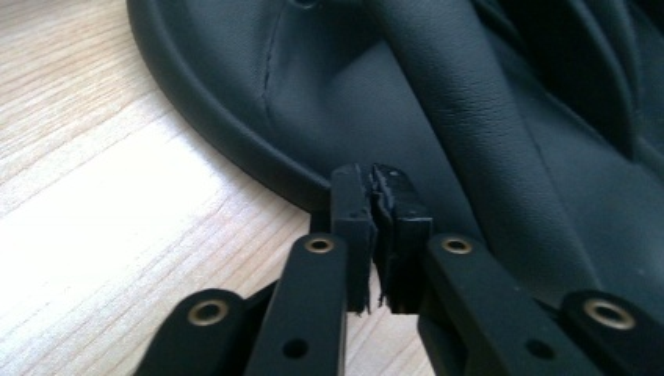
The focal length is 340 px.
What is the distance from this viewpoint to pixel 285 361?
0.048 m

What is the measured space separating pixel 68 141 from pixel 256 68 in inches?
2.63

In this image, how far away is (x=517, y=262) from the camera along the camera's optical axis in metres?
0.094

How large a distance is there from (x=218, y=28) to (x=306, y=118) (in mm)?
43

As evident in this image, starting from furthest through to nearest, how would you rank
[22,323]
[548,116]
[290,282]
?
[548,116] → [22,323] → [290,282]

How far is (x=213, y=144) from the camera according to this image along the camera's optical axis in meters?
0.121

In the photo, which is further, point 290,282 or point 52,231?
point 52,231

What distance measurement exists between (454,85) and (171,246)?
100 millimetres

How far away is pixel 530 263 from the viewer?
3.65 inches

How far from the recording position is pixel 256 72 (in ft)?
0.394

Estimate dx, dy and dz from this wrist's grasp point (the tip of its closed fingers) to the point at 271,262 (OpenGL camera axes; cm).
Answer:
(-3.2, -2.5, -1.1)

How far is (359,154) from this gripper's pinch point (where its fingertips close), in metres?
0.014

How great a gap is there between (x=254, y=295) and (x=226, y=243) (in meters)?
0.052

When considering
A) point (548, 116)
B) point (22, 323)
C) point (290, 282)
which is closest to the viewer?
point (290, 282)

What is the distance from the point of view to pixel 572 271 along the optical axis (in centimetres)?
9.1

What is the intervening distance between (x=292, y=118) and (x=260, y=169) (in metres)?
0.022

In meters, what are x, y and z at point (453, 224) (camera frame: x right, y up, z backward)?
(0.044, -0.013, -0.122)

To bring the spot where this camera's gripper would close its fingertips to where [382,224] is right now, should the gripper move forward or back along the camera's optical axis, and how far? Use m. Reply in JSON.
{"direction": "back", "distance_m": 0.026}

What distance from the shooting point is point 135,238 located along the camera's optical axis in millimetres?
111

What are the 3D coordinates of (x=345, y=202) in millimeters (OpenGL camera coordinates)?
(3, -4, -85)

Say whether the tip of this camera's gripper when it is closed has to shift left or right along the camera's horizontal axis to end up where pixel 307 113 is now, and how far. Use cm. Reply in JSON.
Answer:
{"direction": "left", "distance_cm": 1.9}

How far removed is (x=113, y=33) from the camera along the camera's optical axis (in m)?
0.123

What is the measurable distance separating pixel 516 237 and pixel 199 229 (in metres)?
0.099

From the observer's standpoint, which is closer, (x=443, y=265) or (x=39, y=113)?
(x=443, y=265)

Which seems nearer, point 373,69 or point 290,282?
point 290,282

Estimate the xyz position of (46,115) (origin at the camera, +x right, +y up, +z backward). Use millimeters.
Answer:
(-94, 24, -111)

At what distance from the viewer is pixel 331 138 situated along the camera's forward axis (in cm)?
11.2
